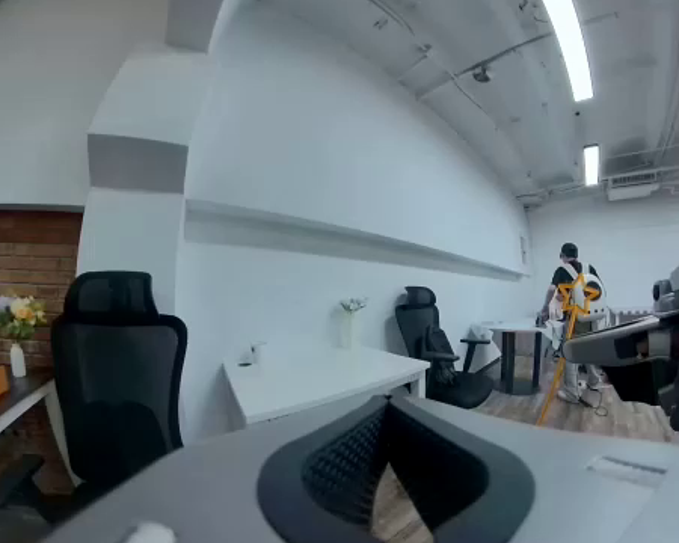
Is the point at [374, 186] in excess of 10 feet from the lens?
Nope.
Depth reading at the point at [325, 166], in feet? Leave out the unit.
4.2
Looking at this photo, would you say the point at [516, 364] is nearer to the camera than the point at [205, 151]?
Nope.
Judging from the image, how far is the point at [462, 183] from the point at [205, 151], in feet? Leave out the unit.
8.0
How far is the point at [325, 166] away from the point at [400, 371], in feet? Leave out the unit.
3.8
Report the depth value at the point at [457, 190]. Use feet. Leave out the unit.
7.1
